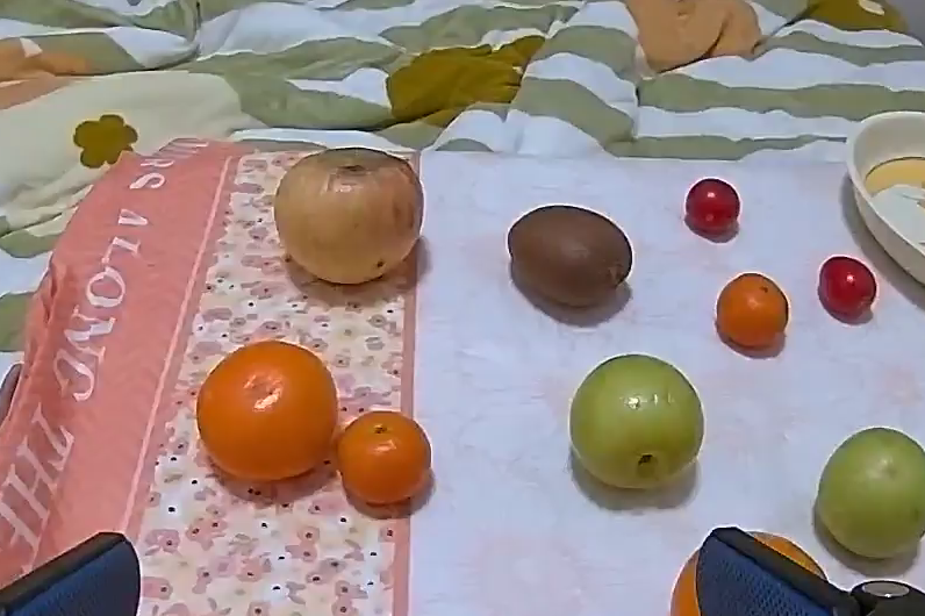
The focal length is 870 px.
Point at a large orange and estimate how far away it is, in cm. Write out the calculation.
Location: (267, 401)
Endpoints: (195, 411), (337, 411)
Size in the image = 337 - 195 = 142 px
Physical size ≈ 5.7 cm
Distance = focal length · physical size / size in the image = 870 · 5.7 / 142 = 34.9 cm
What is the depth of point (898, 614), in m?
0.089
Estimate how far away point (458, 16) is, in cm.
103.5
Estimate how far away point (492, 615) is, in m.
0.310
